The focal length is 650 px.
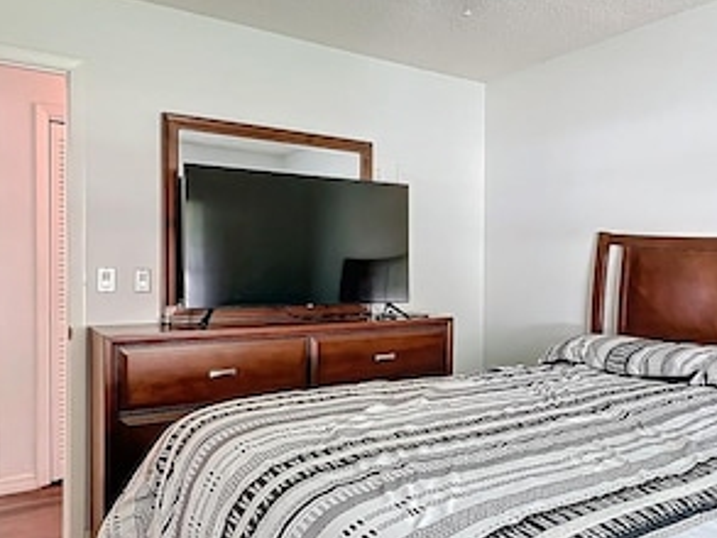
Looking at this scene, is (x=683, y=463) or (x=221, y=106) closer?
(x=683, y=463)

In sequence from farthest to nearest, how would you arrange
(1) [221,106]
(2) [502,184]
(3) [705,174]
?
(2) [502,184]
(1) [221,106]
(3) [705,174]

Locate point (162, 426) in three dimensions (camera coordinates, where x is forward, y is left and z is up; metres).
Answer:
(2.91, 0.76, -0.65)

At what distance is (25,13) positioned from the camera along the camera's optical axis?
313 cm

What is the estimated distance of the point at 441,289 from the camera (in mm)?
4202

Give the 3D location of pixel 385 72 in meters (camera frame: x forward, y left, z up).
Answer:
(3.97, -0.20, 1.19)

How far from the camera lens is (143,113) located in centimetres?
338

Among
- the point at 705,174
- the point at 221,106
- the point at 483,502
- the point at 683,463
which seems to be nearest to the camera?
the point at 483,502

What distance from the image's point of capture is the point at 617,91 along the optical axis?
130 inches

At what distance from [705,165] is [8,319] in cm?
381

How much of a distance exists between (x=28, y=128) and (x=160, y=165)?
3.75 feet

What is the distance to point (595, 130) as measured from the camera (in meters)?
3.44

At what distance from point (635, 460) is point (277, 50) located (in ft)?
9.77

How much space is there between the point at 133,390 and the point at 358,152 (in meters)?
1.79

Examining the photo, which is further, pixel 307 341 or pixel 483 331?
pixel 483 331

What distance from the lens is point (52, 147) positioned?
4.15 metres

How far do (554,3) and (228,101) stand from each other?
172cm

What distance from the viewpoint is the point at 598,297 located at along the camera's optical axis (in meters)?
3.24

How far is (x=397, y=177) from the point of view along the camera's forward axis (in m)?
4.02

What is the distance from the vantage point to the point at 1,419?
4052 millimetres

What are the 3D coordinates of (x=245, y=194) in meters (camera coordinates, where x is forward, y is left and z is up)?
(3.38, 0.51, 0.37)

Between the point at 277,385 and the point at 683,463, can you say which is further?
the point at 277,385

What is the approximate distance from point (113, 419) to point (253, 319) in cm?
93
